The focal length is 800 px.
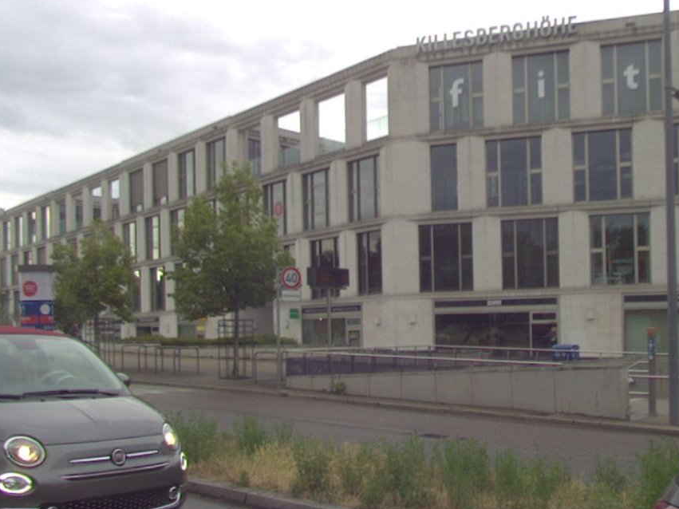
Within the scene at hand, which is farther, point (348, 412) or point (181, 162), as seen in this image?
point (181, 162)

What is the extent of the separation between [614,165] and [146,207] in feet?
125

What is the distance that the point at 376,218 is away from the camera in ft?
139

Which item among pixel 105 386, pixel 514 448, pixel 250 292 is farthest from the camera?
pixel 250 292

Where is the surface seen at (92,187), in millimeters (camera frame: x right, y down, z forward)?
(-21738, -5693, 71976)

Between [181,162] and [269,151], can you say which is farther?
[181,162]

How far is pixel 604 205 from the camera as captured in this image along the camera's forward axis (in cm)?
3739

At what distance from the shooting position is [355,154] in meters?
43.4

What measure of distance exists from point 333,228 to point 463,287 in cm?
884

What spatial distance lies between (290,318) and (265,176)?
30.6 ft

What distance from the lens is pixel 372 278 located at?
4370 cm

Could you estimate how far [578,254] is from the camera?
37.6 meters

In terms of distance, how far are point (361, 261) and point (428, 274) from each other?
4617 mm

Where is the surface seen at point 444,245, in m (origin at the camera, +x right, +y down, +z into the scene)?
(5.75, -0.47, 43.33)

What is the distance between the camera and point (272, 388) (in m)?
21.4

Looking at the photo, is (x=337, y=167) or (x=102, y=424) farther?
(x=337, y=167)

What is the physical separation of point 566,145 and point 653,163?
402 centimetres

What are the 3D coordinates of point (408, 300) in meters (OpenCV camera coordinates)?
(3.54, 2.25, 40.18)

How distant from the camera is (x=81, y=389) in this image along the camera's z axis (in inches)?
236

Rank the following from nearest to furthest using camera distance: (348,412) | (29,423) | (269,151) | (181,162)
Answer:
1. (29,423)
2. (348,412)
3. (269,151)
4. (181,162)

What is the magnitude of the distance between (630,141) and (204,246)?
2278cm

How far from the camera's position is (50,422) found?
17.1ft

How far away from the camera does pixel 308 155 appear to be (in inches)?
1847
